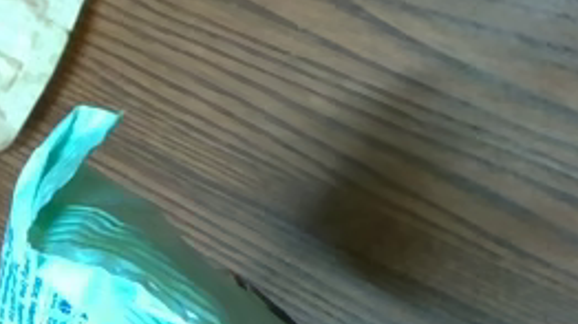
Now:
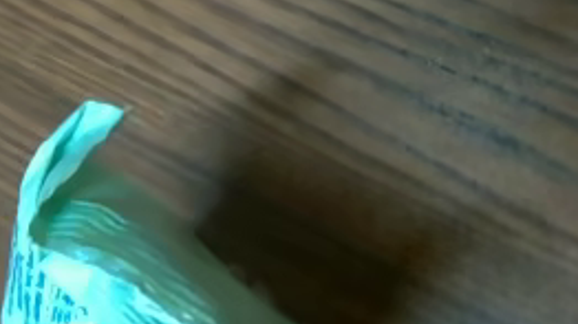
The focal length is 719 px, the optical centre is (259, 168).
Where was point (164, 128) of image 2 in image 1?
[256, 188]
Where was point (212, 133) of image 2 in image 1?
[291, 192]
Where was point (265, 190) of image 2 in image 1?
[329, 230]
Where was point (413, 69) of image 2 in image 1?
[430, 148]
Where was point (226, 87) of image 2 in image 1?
[301, 160]
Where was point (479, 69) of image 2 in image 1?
[473, 149]
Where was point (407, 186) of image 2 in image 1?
[427, 226]
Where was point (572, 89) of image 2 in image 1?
[533, 162]
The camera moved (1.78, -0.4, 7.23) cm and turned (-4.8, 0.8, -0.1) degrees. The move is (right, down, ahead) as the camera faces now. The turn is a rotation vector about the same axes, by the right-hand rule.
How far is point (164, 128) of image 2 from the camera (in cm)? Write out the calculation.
Same point in image 1: (256, 188)
Lens distortion: small
With the camera's turn undone = (256, 188) rotated by (4.8, -0.8, 0.1) degrees = (246, 128)
Parallax in x = 246 − 164 = 82 px
Pixels from centre = 246 − 259 = -13 px
Depth = (focal length × move right − pixels from centre × move ahead) / parallax = (719 × 1.78 − (-13) × 7.23) / 82 = (1279.82 − (-93.99)) / 82 = 1373.81 / 82 = 16.8 cm
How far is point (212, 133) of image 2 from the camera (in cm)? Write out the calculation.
Same point in image 1: (291, 192)
Lens distortion: small
With the camera's turn undone = (291, 192) rotated by (4.8, -0.8, 0.1) degrees = (281, 132)
Parallax in x = 281 − 212 = 69 px
Pixels from centre = 281 − 259 = 22 px
Depth = (focal length × move right − pixels from centre × move ahead) / parallax = (719 × 1.78 − 22 × 7.23) / 69 = (1279.82 − 159.06) / 69 = 1120.76 / 69 = 16.2 cm
